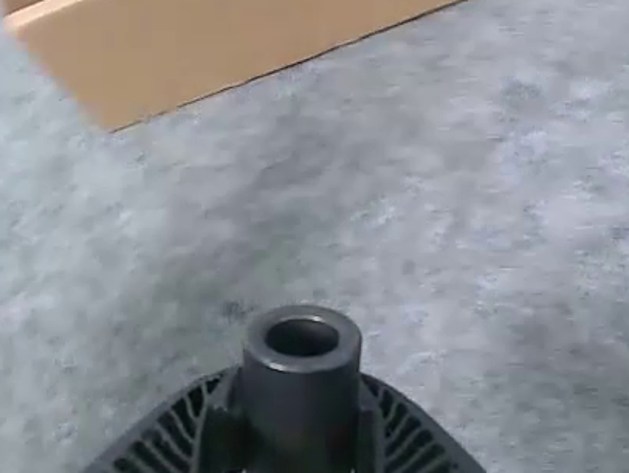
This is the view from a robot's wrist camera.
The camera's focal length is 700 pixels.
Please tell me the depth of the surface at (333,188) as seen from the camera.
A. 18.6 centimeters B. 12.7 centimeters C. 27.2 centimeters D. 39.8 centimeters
C. 27.2 centimeters

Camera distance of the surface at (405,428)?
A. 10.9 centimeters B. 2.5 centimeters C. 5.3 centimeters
A. 10.9 centimeters

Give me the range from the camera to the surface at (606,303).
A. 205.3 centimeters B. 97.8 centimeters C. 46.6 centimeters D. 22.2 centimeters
D. 22.2 centimeters

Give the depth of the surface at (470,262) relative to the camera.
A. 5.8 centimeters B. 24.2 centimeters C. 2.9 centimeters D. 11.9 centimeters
B. 24.2 centimeters

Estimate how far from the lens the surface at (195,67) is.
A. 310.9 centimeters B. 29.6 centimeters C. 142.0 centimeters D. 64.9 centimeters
B. 29.6 centimeters

